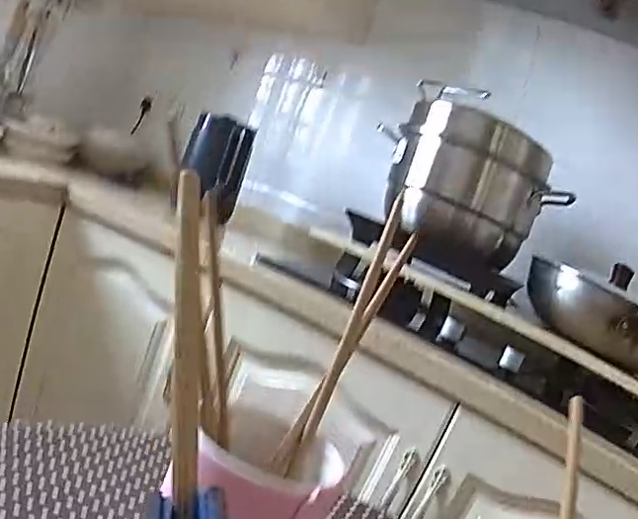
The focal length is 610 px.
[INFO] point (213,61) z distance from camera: 1.70 meters
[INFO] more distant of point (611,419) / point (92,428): point (611,419)
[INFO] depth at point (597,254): 1.23 meters
